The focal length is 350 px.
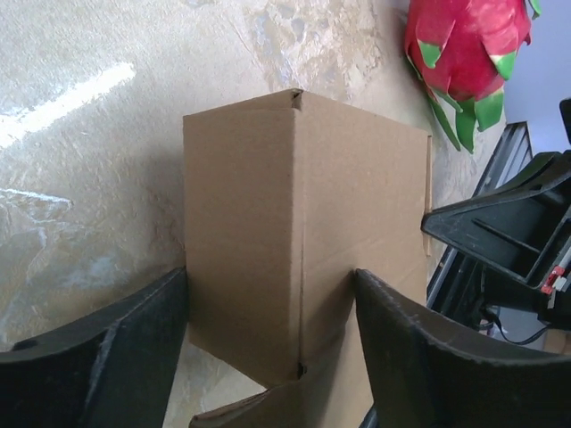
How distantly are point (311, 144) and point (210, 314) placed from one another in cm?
7.4

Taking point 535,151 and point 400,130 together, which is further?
point 535,151

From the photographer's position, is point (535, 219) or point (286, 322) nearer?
point (286, 322)

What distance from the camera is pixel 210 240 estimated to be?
127 mm

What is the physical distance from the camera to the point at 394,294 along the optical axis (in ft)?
0.358

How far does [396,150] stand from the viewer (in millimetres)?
186

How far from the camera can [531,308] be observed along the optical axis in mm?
378

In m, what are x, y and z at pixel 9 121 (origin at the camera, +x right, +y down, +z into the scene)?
(-0.105, -0.035, 0.128)

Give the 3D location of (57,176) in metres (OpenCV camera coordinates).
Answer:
(-0.094, -0.016, 0.139)

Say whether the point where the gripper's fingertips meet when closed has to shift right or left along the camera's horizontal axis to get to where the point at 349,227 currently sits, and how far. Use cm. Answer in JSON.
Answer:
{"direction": "right", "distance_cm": 3.2}

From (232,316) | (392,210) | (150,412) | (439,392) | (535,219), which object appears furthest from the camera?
(535,219)

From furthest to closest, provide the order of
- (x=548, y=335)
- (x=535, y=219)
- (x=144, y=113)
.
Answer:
1. (x=548, y=335)
2. (x=535, y=219)
3. (x=144, y=113)

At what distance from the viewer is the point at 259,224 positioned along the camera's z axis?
11.3cm

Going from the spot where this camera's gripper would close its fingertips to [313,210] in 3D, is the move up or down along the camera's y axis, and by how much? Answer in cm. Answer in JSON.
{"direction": "up", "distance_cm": 2.6}

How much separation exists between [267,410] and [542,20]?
0.589 meters

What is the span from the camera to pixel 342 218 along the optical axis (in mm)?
135

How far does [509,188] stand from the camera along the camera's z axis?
0.258m

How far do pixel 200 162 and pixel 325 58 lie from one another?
0.161 m

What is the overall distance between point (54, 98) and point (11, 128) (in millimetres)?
20

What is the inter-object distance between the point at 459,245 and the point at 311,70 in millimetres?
161

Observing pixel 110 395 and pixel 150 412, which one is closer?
pixel 110 395

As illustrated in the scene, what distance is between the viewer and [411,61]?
0.304m

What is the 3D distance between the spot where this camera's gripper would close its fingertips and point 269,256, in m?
0.038

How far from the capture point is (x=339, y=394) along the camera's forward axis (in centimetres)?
14.2

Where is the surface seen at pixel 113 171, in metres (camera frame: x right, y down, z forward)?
(-0.079, -0.020, 0.153)

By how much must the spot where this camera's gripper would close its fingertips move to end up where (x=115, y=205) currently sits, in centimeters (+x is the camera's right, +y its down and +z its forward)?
(-7.0, -2.9, 0.6)

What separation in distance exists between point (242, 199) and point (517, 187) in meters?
0.229
